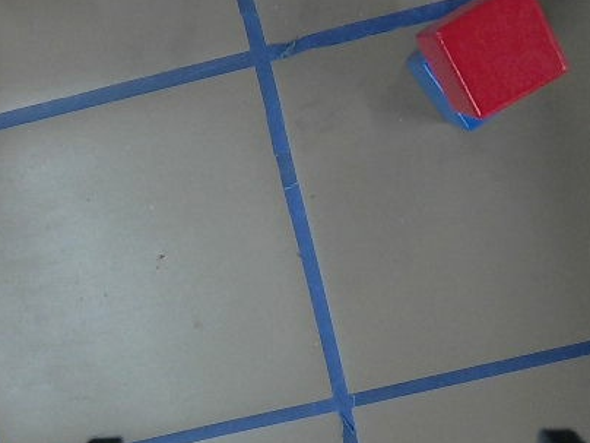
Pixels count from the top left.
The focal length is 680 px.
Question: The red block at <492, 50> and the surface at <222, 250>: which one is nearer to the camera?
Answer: Should be the red block at <492, 50>.

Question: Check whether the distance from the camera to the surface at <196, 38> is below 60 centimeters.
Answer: Yes.

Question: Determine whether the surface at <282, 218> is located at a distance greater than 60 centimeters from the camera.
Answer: No.

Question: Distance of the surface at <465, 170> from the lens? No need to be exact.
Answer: Maybe 44 centimeters.

